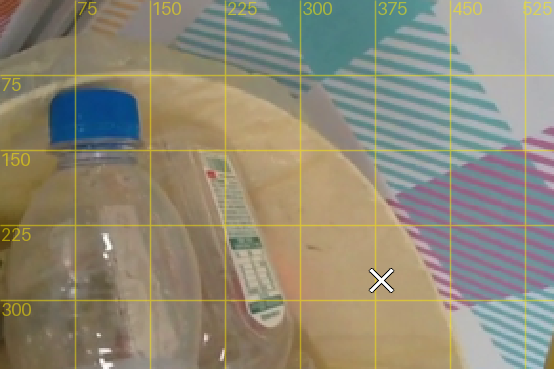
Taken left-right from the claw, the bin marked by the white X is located 62mm to the right.
